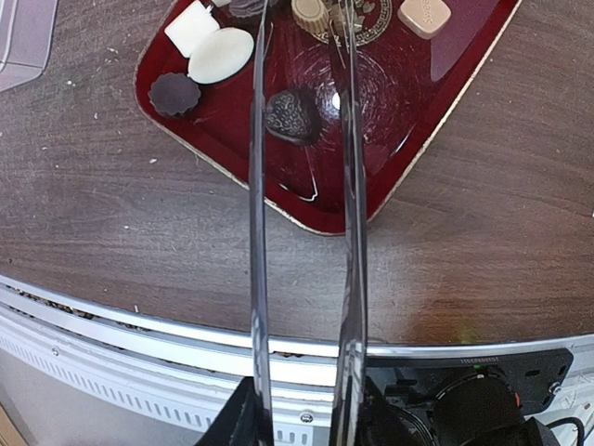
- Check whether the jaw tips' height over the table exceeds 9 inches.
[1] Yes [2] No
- 2
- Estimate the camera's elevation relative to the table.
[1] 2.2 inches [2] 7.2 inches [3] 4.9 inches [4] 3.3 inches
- 2
